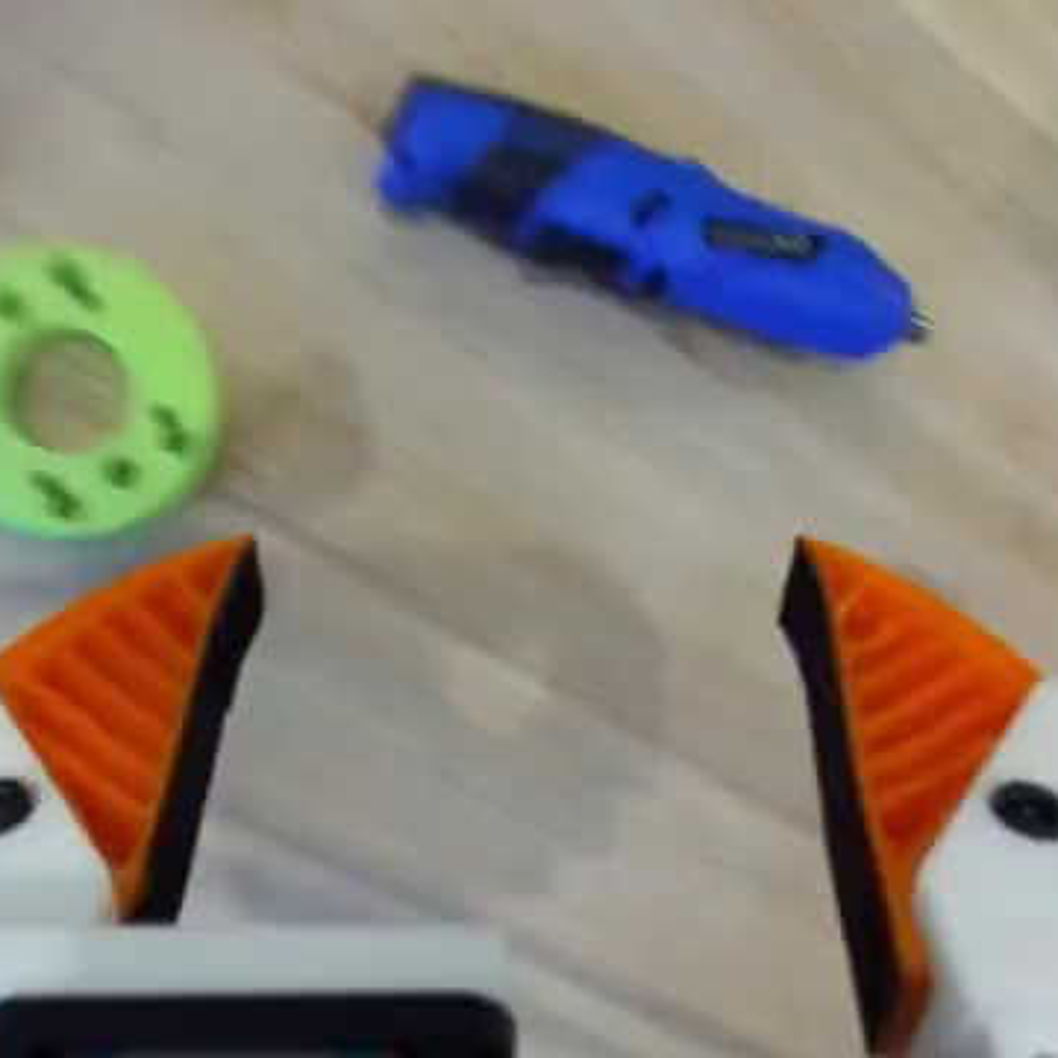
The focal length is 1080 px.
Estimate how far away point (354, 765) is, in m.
0.368
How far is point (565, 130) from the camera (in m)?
0.358
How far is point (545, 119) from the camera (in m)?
0.357
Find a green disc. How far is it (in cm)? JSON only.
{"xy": [33, 295], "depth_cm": 31.9}
